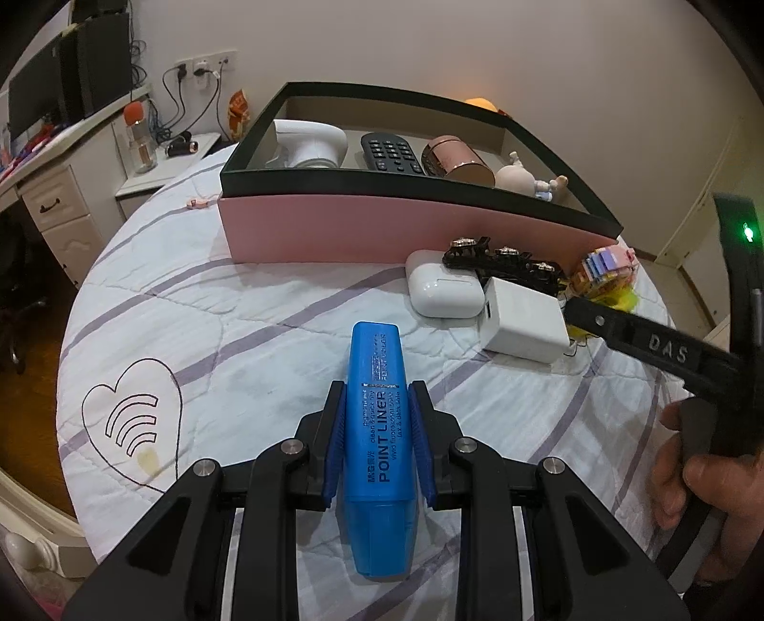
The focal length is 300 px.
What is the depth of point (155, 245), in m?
0.154
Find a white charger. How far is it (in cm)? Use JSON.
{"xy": [521, 320], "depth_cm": 13.9}
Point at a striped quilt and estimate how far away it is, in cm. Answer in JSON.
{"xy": [239, 335], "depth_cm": 13.1}
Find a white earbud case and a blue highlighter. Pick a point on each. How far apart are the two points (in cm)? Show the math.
White earbud case: at (444, 292), depth ≈ 14.8 cm
Blue highlighter: at (377, 430), depth ≈ 9.5 cm
Offset in the image plane ≈ 6.2 cm
Depth offset = 14.8 − 9.5 = 5.3 cm
Total distance = √(offset in the image plane² + depth offset²) = √(6.2² + 5.3²) = 8.2 cm
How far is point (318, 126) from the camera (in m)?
0.170
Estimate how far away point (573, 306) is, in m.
0.150
